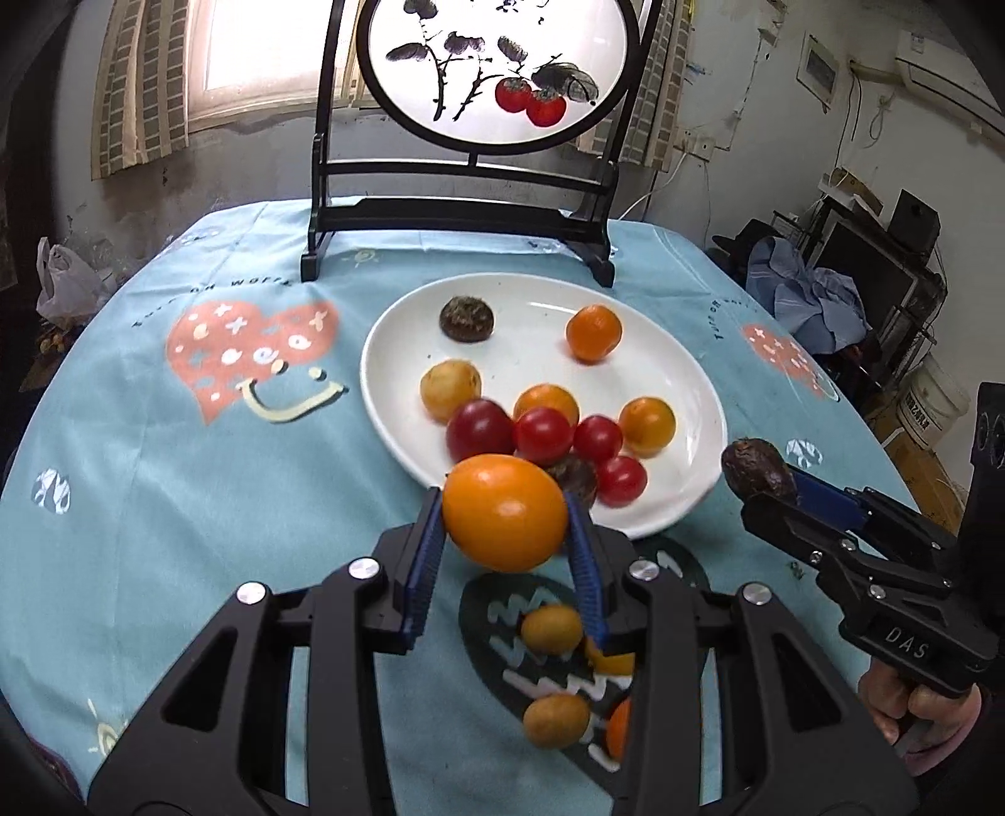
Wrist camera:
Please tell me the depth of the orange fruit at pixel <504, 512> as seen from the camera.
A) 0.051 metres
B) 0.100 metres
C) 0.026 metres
B
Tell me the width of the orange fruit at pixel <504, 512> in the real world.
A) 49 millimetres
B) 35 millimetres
B
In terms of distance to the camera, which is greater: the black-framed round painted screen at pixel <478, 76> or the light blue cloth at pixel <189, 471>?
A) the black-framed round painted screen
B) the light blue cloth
A
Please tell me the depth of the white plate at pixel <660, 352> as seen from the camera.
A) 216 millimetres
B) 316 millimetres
B
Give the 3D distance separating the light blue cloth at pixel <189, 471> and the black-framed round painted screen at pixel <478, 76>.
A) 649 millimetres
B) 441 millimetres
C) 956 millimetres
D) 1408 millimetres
B
